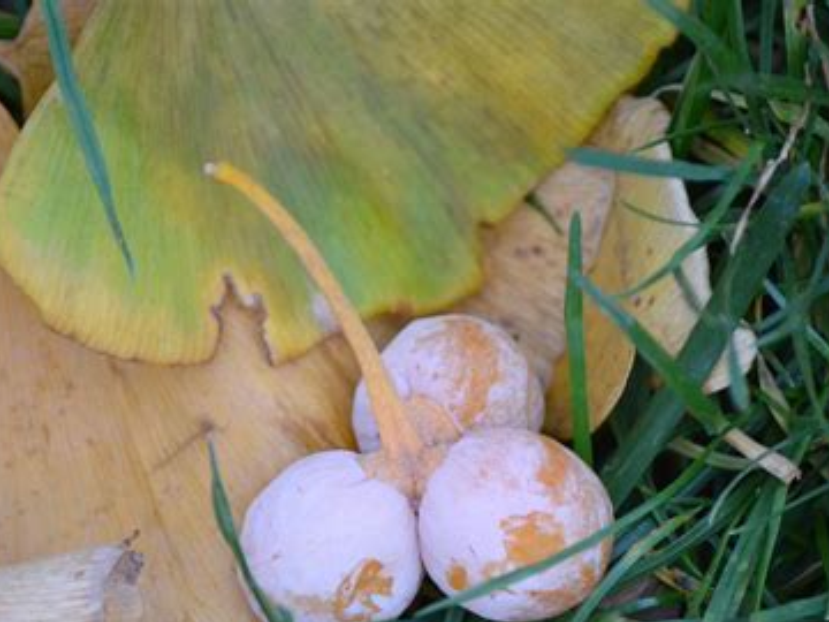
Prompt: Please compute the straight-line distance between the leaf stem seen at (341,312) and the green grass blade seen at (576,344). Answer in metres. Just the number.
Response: 0.030

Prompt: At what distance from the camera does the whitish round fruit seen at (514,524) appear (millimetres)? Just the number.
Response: 300

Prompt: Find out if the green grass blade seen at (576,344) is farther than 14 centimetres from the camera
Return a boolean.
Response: True

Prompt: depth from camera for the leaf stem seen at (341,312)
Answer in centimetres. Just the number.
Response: 31.1

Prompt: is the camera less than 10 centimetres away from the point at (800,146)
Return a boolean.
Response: False

